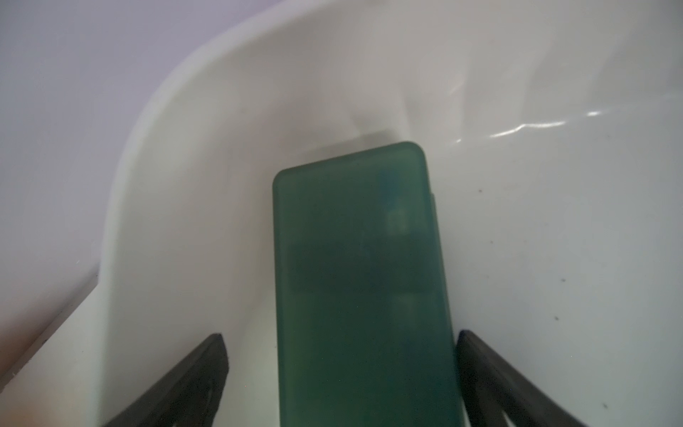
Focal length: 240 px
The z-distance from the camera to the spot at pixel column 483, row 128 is 3.8 inches.
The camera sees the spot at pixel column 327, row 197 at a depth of 3.8 inches.
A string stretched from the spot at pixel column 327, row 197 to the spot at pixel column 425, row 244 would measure 1.6 inches.
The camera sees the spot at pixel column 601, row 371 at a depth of 3.2 inches.
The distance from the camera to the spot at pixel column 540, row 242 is 3.5 inches.
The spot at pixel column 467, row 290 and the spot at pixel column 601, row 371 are 1.8 inches apart.
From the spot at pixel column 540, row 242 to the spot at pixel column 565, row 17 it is 2.7 inches.
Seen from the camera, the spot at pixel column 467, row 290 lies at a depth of 3.8 inches.
